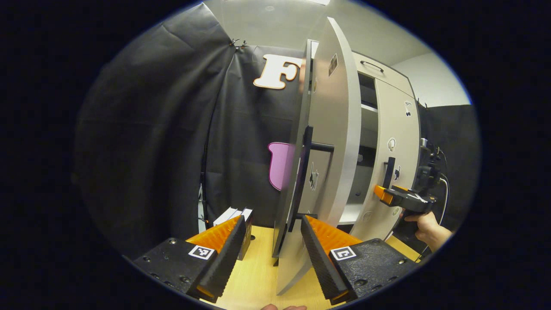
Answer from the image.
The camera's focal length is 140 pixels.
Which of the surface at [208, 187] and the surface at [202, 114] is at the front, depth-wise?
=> the surface at [202, 114]
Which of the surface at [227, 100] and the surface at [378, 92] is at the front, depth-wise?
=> the surface at [378, 92]
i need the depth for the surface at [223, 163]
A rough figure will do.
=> 67 centimetres
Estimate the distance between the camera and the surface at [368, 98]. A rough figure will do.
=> 54 centimetres
